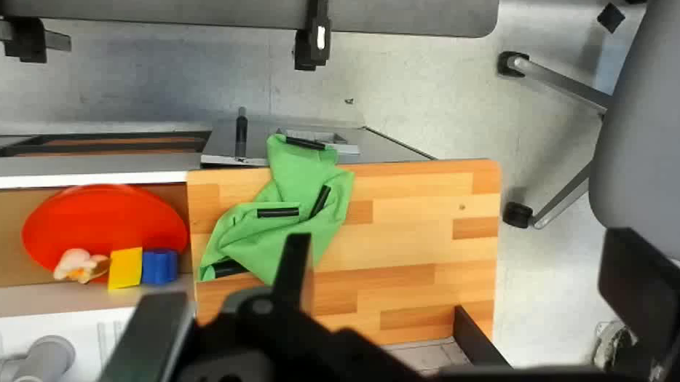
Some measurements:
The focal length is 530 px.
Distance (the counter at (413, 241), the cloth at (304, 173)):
0.16 metres
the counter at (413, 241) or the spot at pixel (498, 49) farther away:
The spot at pixel (498, 49)
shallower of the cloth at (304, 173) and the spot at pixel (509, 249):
The cloth at (304, 173)
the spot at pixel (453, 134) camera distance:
1.24 metres
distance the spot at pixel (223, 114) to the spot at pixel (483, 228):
0.68 metres
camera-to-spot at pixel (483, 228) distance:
0.68 metres
